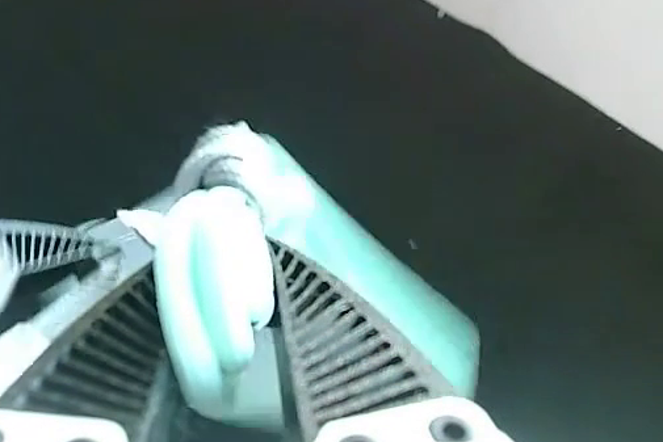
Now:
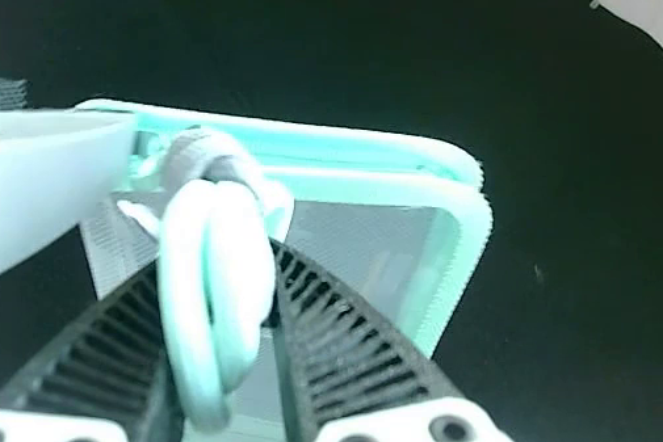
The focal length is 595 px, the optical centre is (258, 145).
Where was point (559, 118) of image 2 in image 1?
[420, 113]
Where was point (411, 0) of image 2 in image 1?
[286, 29]
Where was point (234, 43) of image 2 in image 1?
[130, 85]
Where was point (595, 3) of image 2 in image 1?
[441, 12]
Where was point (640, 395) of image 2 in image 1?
[505, 333]
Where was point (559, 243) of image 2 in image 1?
[428, 217]
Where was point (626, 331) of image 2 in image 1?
[489, 281]
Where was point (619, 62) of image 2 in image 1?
[465, 60]
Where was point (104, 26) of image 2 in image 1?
[6, 84]
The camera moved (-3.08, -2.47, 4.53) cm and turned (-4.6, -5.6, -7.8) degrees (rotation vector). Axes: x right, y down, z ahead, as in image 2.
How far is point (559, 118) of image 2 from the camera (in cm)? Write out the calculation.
Same point in image 1: (420, 113)
Lens distortion: small
Corrected for the turn = (420, 113) rotated by (4.6, 5.6, 7.8) degrees = (492, 90)
Shift in x = 492 - 559 = -67 px
Pixels from centre = 492 - 258 = 234 px
Depth = (focal length × move right - pixels from centre × move ahead) / shift = (595 × (-3.08) - 234 × 4.53) / (-67) = (-1832.6 - 1060.02) / (-67) = -2892.62 / (-67) = 43.2 cm
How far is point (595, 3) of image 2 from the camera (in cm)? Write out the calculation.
Same point in image 1: (441, 12)
Lens distortion: small
Corrected for the turn = (441, 12) rotated by (4.6, 5.6, 7.8) degrees = (532, -13)
Shift in x = 532 - 595 = -63 px
Pixels from centre = 532 - 258 = 274 px
Depth = (focal length × move right - pixels from centre × move ahead) / shift = (595 × (-3.08) - 274 × 4.53) / (-63) = (-1832.6 - 1241.22) / (-63) = -3073.82 / (-63) = 48.8 cm
